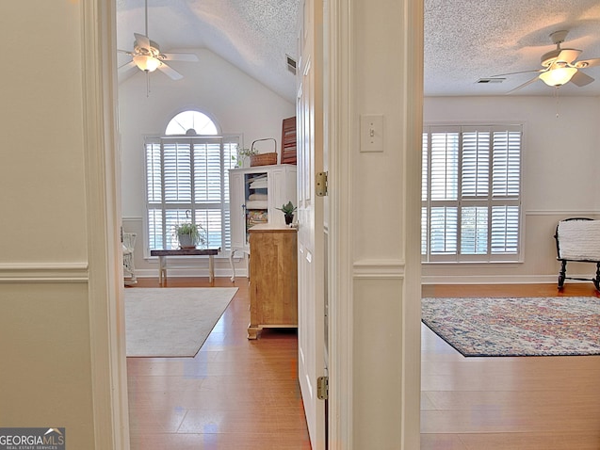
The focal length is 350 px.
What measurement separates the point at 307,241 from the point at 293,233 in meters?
1.22

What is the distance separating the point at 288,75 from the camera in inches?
177

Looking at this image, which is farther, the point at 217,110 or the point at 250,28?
the point at 217,110

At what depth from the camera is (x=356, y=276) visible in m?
1.27

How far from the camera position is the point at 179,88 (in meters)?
5.54

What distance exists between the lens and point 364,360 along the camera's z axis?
1.29 metres

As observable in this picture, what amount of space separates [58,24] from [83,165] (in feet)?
1.65

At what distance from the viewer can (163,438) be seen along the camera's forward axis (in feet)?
5.53

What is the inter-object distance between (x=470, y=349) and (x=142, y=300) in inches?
140

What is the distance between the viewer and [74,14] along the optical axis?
1238 mm

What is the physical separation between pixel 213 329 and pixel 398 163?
2.60m

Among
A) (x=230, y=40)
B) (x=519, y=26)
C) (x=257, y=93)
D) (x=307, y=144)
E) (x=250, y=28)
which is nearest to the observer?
(x=307, y=144)

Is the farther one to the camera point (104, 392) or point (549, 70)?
point (549, 70)

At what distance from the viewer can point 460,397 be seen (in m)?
2.07

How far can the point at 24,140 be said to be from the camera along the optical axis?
1.28 m

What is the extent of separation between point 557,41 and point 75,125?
13.0 ft

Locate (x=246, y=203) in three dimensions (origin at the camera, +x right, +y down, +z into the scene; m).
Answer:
(-0.79, -0.31, 5.12)

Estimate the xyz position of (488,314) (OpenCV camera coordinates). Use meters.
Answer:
(1.96, 0.94, 3.65)

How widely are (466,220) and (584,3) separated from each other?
9.52 ft

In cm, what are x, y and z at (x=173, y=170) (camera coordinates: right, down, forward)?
(-204, -88, 564)

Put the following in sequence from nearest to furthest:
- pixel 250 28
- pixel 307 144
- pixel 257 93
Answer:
pixel 307 144 → pixel 250 28 → pixel 257 93

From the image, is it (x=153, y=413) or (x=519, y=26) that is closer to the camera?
(x=153, y=413)

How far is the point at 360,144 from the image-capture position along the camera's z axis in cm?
124
